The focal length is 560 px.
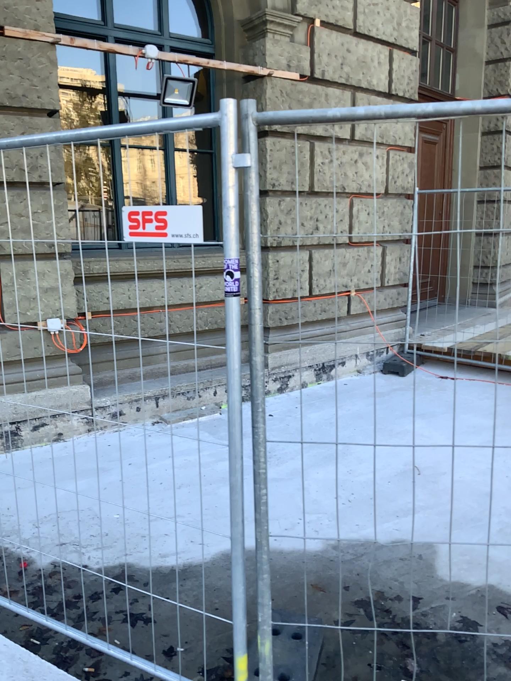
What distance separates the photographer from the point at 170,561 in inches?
109

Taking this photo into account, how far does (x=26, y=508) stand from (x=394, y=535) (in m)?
2.04

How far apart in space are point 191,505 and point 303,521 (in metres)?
0.66

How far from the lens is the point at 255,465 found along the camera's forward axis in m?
1.62

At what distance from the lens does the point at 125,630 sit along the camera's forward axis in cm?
235

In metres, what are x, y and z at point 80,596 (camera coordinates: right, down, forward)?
(-0.78, 1.18, 2.52)

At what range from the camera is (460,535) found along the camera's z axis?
121 inches

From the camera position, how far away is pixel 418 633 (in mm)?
2201

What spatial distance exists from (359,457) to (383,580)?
1.37 meters

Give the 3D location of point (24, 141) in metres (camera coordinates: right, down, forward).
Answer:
(-0.71, -0.59, 1.73)

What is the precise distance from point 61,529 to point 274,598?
4.17 feet

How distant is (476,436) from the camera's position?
4.28 m

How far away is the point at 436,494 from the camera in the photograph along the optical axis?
137 inches

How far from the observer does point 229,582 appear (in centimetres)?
264

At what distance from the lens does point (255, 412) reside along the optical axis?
1.55 metres

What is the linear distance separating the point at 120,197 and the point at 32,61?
4.93 feet

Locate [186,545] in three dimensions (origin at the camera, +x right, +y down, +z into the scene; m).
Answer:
(-0.35, 1.09, 2.88)

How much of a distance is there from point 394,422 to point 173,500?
2.66 meters
